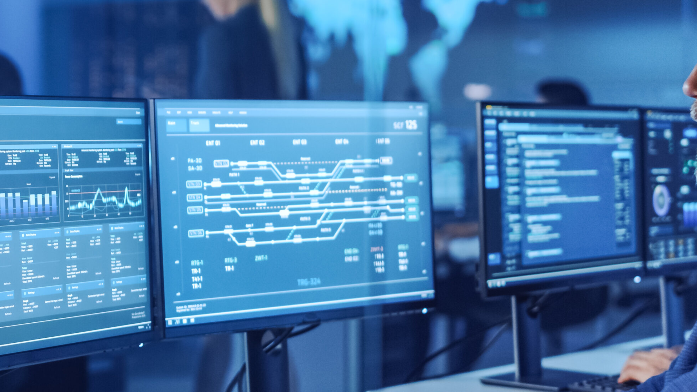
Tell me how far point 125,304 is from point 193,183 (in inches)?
8.3

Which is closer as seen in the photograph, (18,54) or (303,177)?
(303,177)

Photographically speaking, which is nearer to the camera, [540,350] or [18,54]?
[540,350]

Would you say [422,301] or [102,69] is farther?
[102,69]

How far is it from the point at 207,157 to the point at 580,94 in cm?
260

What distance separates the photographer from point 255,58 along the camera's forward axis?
3782mm

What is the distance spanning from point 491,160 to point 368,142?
0.28 meters

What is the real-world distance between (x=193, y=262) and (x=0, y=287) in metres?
0.32

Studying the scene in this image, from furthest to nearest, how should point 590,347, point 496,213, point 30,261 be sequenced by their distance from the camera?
point 590,347, point 496,213, point 30,261

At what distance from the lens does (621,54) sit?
5932mm

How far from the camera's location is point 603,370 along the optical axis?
228 centimetres

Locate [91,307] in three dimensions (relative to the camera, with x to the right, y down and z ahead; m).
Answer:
(-0.34, 0.15, 1.48)

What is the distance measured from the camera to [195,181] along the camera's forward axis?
1.62m

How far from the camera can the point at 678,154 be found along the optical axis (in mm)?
2382

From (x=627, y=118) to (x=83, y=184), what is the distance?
1.21 m

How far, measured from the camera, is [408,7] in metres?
6.40

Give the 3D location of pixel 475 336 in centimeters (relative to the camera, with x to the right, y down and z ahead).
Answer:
(28, 31, 246)

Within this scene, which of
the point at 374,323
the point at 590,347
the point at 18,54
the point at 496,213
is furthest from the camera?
the point at 18,54

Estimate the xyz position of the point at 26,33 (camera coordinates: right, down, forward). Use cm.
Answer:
(-183, -92, 636)

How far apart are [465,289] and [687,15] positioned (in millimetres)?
2129

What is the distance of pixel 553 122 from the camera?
82.4 inches

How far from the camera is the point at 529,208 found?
81.0 inches

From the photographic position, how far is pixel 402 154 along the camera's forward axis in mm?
1882
